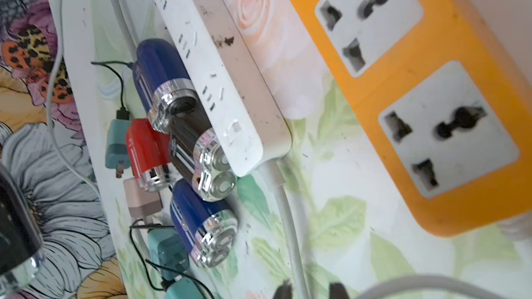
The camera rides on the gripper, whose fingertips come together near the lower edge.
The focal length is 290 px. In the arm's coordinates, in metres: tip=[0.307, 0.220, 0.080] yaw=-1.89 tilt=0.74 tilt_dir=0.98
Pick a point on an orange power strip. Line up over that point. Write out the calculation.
Orange power strip: pixel (419, 62)
Where the gripper would land: (404, 207)
Offset right in the image ≈ 0.012 m
Offset up in the image ≈ 0.069 m
Image right, in the arm's axes = (cos(yaw), sin(yaw)) = (cos(-1.89), sin(-1.89)) = (-0.314, -0.949)
Image up, in the arm's axes = (-sin(yaw), cos(yaw)) = (0.949, -0.314)
Move = offset right · image right + offset up · image up = 0.012 · (-0.314, -0.949) + 0.069 · (0.949, -0.314) = (0.062, -0.033) m
Goal = tip + move = (0.307, 0.220) + (0.062, -0.033) = (0.369, 0.187) m
Distance to move = √(0.062² + (-0.033)²) = 0.070 m
Lined up to begin with (within 0.02 m)? 0.070 ≥ 0.02, so no
